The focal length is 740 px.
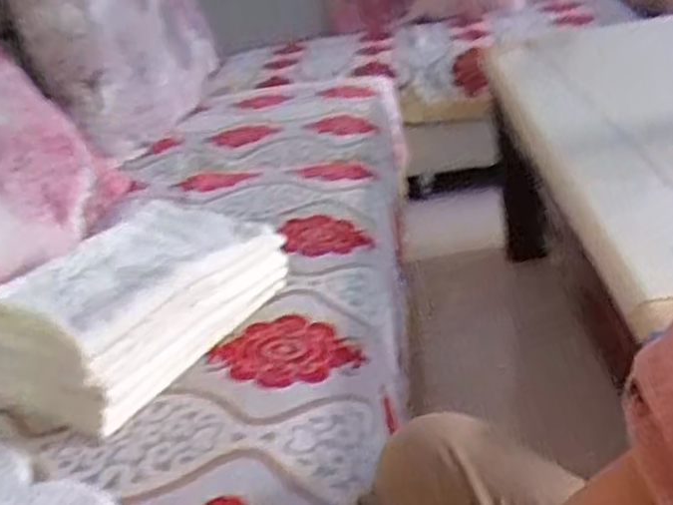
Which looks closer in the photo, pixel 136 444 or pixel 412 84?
pixel 136 444

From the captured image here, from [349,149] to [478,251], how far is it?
731 millimetres

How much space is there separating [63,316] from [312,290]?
34.5 centimetres

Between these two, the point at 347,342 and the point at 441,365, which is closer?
the point at 347,342

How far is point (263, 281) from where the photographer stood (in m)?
0.90

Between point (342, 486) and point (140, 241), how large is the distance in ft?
1.39

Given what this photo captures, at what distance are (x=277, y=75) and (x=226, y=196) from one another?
94.4 cm

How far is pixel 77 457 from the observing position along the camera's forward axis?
0.69 meters

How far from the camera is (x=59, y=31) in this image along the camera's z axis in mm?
1316

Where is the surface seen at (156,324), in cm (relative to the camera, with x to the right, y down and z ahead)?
(-18.2, 7.3, 73.6)

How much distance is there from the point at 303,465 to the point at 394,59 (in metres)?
1.76

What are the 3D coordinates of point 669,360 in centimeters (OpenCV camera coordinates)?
(14.8, 4.8, 33.3)

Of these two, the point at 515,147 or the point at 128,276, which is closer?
the point at 128,276

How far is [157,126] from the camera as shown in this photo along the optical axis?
1.61 metres

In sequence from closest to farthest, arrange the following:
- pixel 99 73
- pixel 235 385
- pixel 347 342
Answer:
pixel 235 385 < pixel 347 342 < pixel 99 73

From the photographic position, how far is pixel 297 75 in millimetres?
2059

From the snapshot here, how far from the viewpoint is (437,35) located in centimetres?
235.0

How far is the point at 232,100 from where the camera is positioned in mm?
1961

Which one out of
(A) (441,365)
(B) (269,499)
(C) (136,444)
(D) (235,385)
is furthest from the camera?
(A) (441,365)

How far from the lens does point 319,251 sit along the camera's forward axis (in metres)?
1.04

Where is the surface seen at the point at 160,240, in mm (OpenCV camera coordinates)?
(-216, -15, 895)

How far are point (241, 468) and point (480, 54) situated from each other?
1.81 meters

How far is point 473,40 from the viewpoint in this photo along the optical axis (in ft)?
7.29
